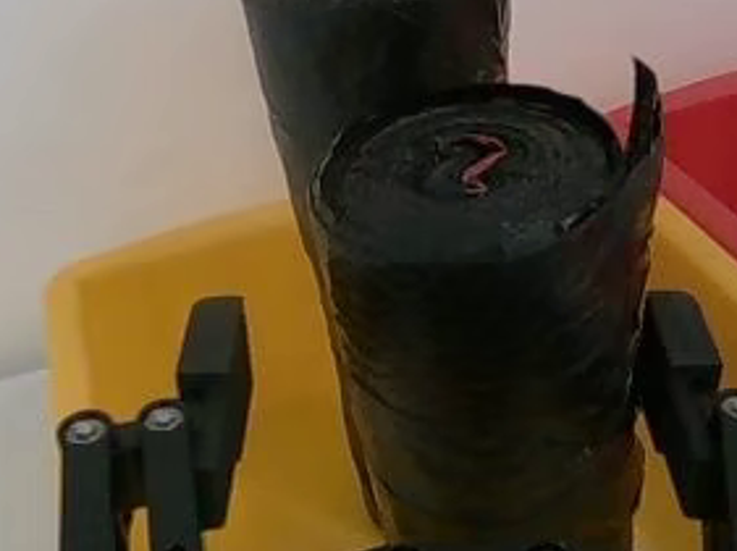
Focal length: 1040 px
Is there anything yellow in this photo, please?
Yes, there is.
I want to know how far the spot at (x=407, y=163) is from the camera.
147 mm
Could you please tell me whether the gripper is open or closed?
The gripper is open.
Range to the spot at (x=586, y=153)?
142 mm
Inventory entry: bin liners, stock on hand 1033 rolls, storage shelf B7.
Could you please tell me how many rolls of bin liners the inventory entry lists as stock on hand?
The entry lists 1033 rolls in stock.
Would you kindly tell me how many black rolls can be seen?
Two black rolls can be seen.
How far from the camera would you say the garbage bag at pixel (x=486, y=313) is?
130 mm
